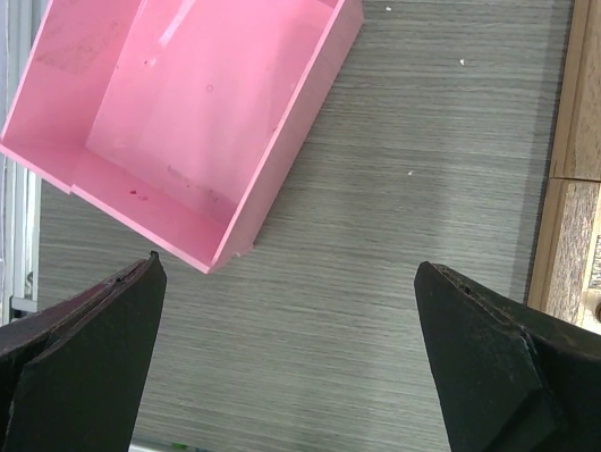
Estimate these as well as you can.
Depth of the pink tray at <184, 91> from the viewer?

11.8 in, roughly.

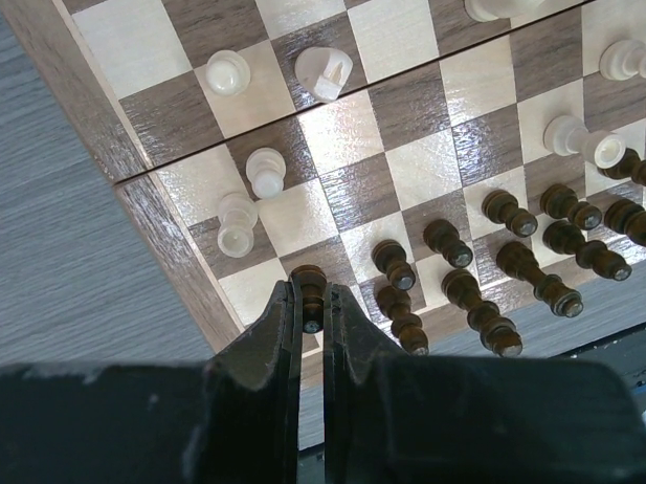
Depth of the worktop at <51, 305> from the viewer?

8.4 in, roughly.

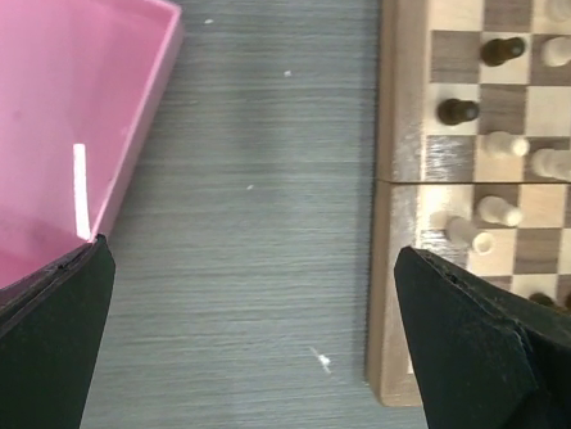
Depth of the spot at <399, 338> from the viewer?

12.5 in, roughly.

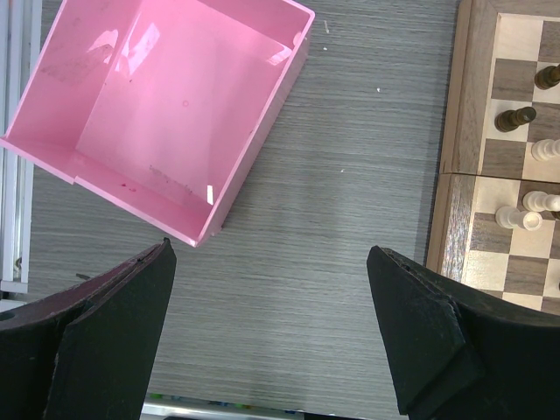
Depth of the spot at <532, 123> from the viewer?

10.0 in, roughly.

